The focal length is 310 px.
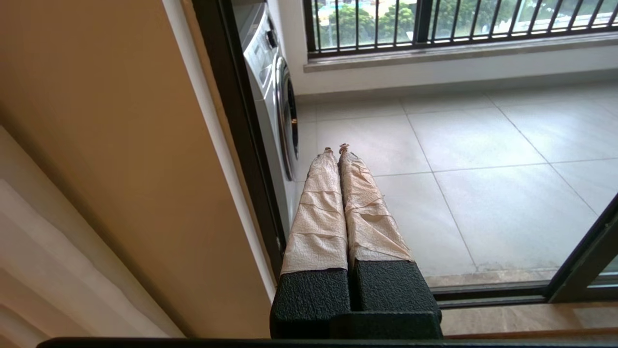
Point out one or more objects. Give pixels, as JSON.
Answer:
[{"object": "floor track", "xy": [483, 292]}]

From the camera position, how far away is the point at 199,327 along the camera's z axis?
615 millimetres
